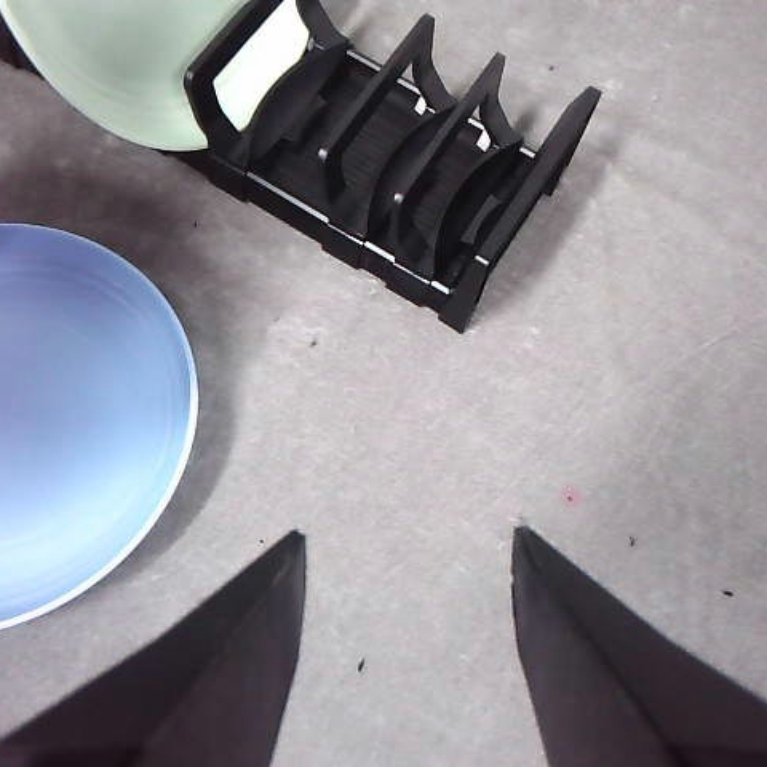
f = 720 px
Query: How far should I advance the hand so its fingertips are level with the blue plate located at (19, 433)? Give it in mm.
Result: 222
Query: Distance from the end of the fingers to the green plate located at (125, 66), please. Give it in mm.
Result: 333
Query: Which way should the end effector shift to line up with the blue plate located at (19, 433), left or right?
Result: left
